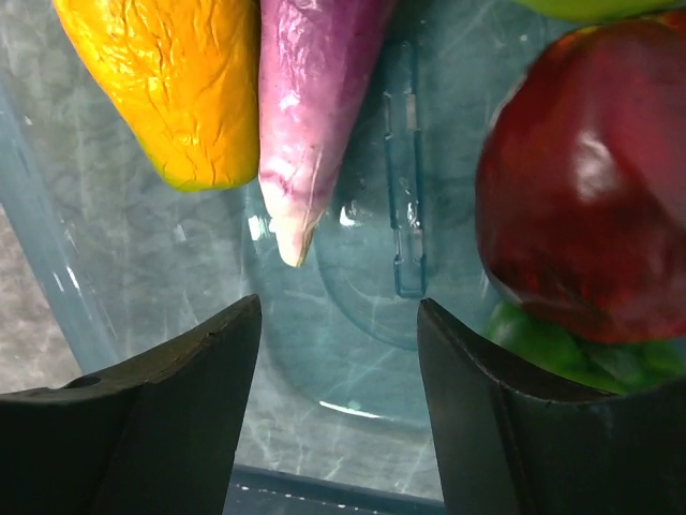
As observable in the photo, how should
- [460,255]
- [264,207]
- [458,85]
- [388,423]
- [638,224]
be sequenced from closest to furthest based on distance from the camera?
[638,224], [458,85], [460,255], [264,207], [388,423]

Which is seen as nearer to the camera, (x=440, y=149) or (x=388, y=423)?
(x=440, y=149)

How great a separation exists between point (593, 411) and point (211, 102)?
0.134 m

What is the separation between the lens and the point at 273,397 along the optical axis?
267mm

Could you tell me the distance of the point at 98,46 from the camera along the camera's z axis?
123 mm

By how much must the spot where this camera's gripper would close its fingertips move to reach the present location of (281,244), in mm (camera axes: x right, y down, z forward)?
(-23, -23, 23)

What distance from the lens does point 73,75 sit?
210mm

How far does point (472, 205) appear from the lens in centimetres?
17.6

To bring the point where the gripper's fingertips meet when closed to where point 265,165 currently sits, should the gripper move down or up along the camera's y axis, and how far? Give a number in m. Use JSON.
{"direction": "up", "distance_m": 0.051}

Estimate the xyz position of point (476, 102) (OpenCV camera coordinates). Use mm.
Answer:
(48, -58, 159)

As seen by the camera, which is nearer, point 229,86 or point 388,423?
point 229,86

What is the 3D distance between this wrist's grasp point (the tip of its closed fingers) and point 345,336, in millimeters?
82

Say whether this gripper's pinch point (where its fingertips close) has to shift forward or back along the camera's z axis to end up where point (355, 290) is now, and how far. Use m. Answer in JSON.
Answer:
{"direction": "forward", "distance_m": 0.063}

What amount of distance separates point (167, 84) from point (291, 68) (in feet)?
0.126

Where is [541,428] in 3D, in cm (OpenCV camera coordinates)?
(2.3, 2.1, 5.0)

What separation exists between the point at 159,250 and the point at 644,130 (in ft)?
0.767

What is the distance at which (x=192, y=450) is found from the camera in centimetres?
8.9

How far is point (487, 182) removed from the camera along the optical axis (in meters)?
0.121

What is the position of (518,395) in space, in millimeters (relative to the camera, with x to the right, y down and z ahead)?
(25, 21, 64)

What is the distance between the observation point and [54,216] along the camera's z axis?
259 mm

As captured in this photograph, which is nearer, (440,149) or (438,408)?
(438,408)

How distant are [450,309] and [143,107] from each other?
0.494 feet

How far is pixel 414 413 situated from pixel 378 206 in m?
0.122

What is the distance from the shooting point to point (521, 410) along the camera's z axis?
57 millimetres

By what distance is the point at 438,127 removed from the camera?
167 mm

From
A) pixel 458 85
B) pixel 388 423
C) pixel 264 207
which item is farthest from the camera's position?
pixel 388 423

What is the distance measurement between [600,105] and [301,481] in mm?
295
